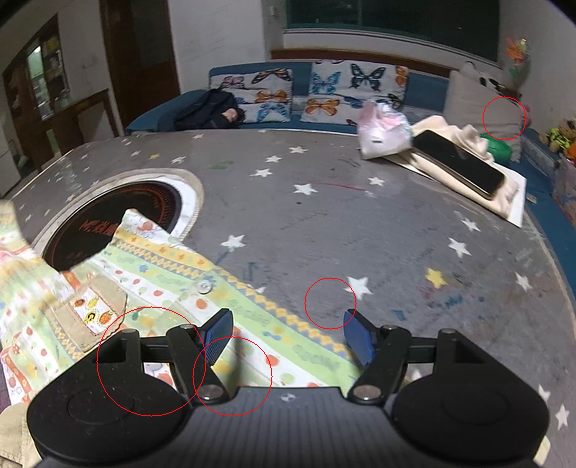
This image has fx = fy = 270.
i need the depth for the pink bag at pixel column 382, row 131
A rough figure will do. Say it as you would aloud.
Thirty-six centimetres
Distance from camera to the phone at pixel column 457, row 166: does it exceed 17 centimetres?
Yep
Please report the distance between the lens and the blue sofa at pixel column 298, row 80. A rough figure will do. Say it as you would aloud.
One hundred fifty-three centimetres
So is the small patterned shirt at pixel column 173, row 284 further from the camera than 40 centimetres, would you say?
Nope
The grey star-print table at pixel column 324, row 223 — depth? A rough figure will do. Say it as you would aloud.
Twenty-eight centimetres
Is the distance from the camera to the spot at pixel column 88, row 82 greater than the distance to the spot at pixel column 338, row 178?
Yep
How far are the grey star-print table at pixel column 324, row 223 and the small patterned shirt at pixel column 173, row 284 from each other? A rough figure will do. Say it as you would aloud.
Sixteen centimetres
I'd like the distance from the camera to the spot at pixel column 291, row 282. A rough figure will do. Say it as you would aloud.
Twenty-two centimetres
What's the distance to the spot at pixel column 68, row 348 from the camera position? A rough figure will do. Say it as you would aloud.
Sixteen centimetres
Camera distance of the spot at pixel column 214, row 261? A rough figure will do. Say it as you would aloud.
Twenty-five centimetres
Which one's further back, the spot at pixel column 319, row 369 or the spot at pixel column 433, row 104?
The spot at pixel column 433, row 104
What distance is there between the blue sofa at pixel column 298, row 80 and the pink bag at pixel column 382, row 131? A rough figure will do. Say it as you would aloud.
One hundred fifty centimetres
